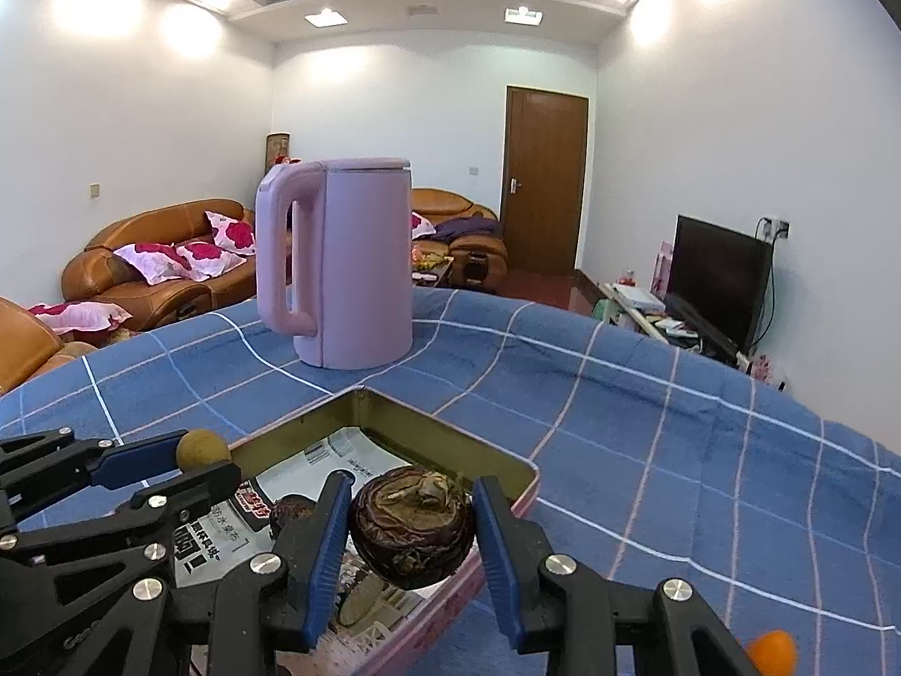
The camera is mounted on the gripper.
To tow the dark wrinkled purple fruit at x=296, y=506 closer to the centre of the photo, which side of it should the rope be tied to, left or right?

right

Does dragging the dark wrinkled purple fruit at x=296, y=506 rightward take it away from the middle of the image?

no

